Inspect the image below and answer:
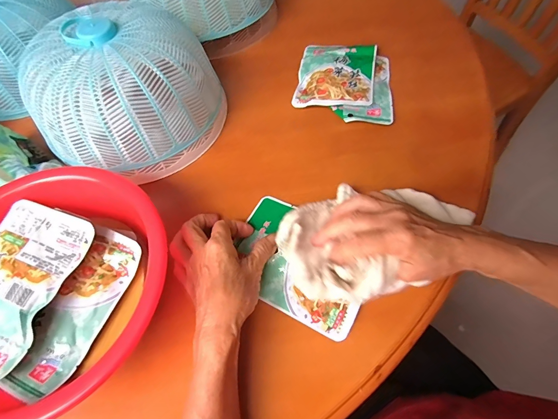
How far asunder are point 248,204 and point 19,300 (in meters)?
0.242

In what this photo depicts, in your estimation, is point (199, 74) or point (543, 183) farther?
point (543, 183)

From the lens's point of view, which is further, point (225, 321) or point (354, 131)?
point (354, 131)

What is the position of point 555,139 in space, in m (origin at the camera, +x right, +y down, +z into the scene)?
(1.149, -0.291, 1.351)

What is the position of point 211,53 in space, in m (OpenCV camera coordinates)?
(-0.104, -0.242, 0.504)

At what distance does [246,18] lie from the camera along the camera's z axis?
51.1 centimetres

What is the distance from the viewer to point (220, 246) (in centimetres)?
30.5

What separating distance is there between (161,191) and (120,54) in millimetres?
159

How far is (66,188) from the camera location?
1.130 feet

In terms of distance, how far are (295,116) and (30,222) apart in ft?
1.094

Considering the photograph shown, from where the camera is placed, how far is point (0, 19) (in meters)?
0.440

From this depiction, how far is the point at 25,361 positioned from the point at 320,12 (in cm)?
64.1

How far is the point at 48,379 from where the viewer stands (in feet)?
0.895

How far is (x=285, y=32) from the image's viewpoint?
56.3cm

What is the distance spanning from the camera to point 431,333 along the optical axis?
0.523m

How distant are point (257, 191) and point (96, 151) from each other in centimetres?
19.3

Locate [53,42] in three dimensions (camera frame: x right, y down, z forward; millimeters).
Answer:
(-259, -192, 373)

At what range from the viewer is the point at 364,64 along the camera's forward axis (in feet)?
1.595

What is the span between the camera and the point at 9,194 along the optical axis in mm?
336

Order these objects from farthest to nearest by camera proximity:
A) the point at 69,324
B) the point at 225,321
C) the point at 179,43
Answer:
the point at 179,43
the point at 69,324
the point at 225,321

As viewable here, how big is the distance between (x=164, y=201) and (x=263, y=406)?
0.845ft

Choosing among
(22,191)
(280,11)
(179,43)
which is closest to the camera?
(22,191)

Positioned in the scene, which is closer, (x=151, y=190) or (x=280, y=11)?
(x=151, y=190)
